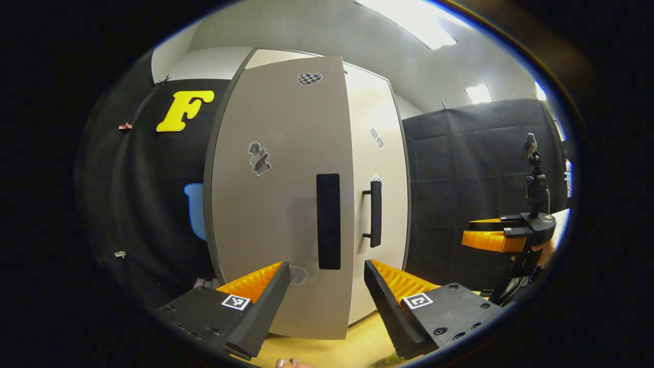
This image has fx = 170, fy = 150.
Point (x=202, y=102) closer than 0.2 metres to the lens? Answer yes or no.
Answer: no
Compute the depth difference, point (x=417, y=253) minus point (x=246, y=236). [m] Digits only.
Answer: 0.733
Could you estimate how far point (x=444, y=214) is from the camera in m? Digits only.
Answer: 0.890
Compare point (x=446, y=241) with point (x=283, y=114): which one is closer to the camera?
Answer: point (x=283, y=114)
